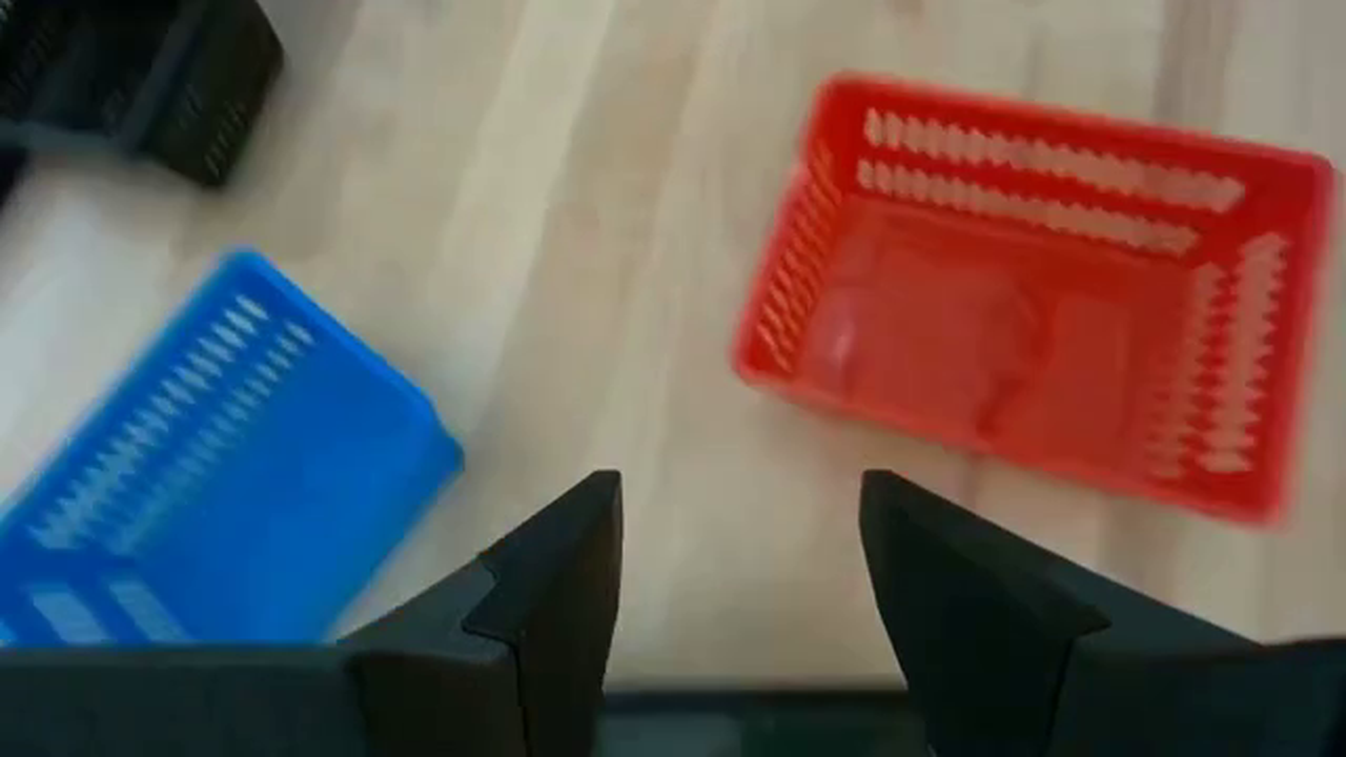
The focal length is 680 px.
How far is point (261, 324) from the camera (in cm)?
27.5
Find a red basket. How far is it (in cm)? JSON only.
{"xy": [1035, 284], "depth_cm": 25.6}
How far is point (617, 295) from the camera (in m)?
0.29
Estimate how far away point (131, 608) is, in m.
0.27
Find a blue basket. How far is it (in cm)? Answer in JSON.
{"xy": [217, 512], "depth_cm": 29.0}
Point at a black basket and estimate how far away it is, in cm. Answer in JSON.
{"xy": [99, 59], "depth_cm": 35.7}
